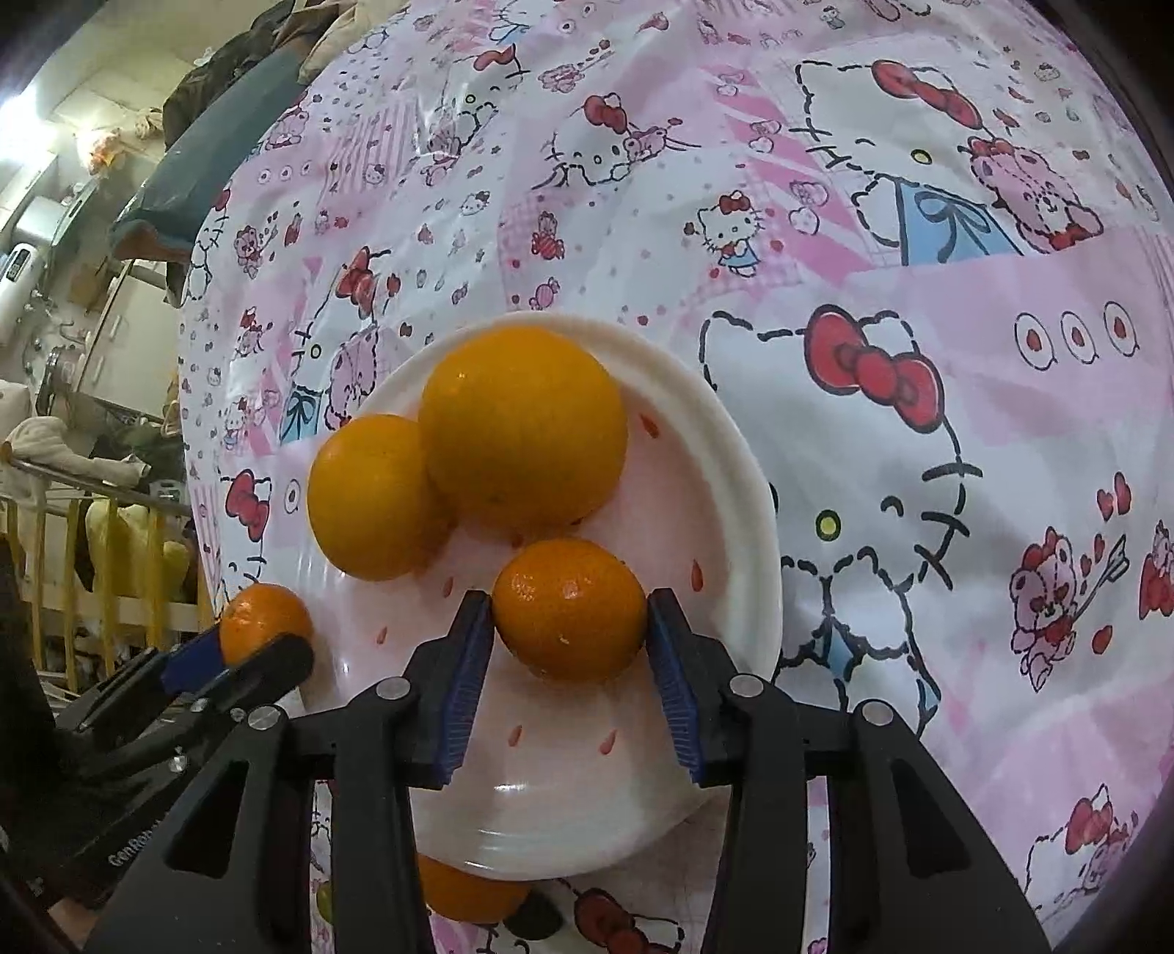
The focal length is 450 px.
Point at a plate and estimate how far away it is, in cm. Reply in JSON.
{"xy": [569, 780], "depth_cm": 12.4}
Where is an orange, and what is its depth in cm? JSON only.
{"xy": [523, 422], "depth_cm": 11.1}
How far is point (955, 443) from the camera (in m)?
0.09
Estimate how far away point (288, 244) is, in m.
0.29
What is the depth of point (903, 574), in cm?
9.1
